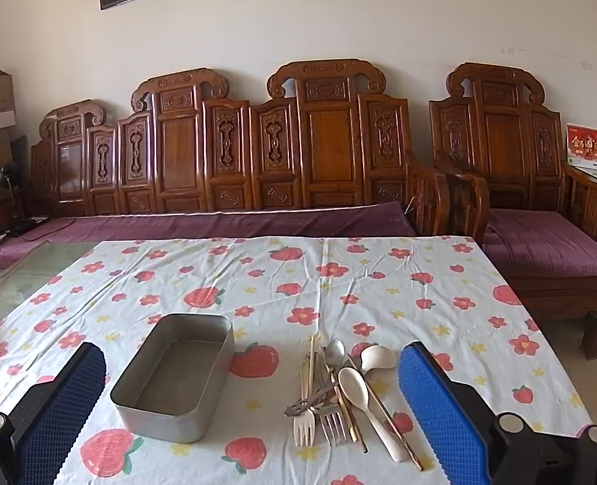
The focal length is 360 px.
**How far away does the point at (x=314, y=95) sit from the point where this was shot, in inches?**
58.5 inches.

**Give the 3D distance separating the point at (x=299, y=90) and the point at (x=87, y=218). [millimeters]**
1239 millimeters.

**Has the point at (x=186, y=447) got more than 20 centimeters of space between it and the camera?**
Yes.

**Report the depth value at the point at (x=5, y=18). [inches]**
56.6 inches.

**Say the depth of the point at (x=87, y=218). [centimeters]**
164.2 centimeters.

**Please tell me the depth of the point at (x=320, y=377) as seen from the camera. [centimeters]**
47.9 centimeters.

